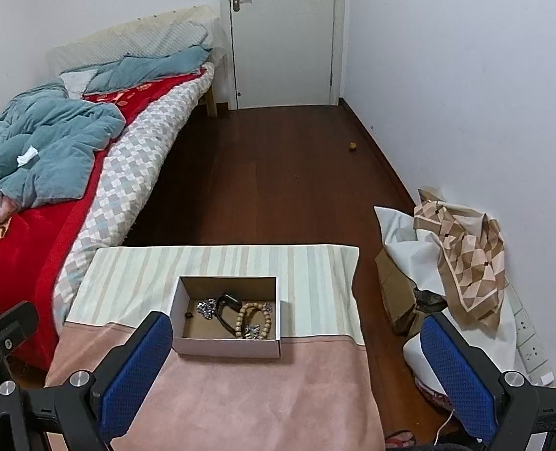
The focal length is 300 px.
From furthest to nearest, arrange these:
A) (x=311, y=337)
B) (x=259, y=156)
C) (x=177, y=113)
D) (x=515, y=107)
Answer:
1. (x=259, y=156)
2. (x=177, y=113)
3. (x=515, y=107)
4. (x=311, y=337)

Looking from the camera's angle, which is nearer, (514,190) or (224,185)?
(514,190)

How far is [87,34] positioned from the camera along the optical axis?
5.646ft

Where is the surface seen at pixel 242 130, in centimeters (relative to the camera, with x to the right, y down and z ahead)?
(-26.0, -68.8, 209.4)

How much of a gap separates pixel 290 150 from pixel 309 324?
4.892 ft

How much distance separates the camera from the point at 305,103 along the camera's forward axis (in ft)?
7.968

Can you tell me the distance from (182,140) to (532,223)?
2.085 m

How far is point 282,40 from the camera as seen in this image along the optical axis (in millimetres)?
2025

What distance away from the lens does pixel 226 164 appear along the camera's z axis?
1760mm

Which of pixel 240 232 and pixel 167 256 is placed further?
pixel 240 232

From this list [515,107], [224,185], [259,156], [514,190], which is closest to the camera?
[515,107]

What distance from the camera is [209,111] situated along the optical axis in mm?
2298

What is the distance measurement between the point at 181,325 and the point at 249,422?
207 millimetres

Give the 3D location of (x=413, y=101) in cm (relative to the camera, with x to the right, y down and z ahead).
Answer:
(60.5, -56.4, 117.6)

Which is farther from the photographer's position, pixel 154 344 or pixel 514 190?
pixel 514 190

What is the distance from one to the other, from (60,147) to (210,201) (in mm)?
831

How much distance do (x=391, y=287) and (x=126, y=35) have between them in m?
2.420

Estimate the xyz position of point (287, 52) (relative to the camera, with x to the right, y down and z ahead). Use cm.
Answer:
(5.4, -137.3, 210.2)

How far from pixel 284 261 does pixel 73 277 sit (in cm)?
48.5

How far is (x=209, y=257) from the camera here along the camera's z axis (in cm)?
62.8

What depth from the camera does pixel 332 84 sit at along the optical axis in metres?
2.305

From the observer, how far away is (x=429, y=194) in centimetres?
100.4

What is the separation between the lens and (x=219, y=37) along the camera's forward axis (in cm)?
189.6
